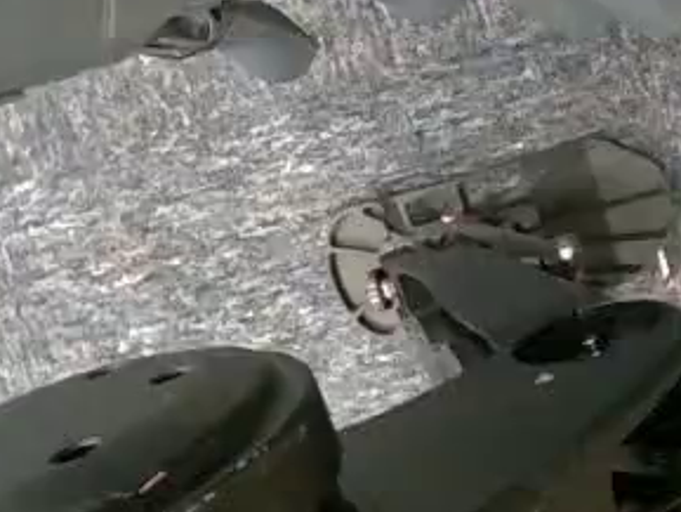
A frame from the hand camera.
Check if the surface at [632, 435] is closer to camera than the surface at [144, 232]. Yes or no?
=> Yes.
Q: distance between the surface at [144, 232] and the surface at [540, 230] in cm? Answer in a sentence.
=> The surface at [144, 232] and the surface at [540, 230] are 31.4 centimeters apart.
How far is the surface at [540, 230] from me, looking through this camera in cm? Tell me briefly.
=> The depth at the surface at [540, 230] is 68.3 centimeters.
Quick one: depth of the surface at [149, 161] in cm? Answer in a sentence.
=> The distance between the lens and the surface at [149, 161] is 78.6 centimeters.
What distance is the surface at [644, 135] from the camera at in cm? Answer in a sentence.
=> In this image, the depth of the surface at [644, 135] is roughly 65.3 centimeters.
